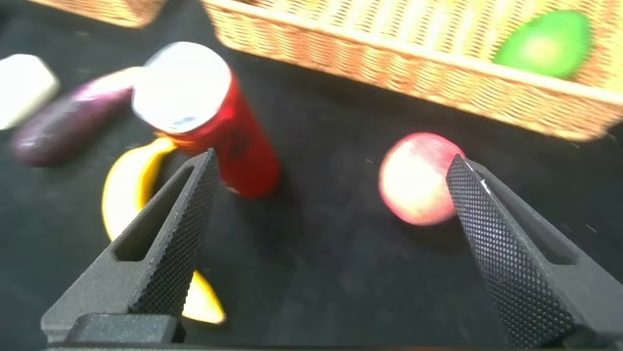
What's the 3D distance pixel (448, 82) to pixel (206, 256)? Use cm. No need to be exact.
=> Close to 27 cm.
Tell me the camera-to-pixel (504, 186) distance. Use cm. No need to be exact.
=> Around 10 cm.
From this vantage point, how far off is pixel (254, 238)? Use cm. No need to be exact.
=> Depth: 29 cm.
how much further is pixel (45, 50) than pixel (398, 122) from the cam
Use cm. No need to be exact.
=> 8 cm more distance.
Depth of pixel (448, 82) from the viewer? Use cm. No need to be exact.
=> The depth is 28 cm.
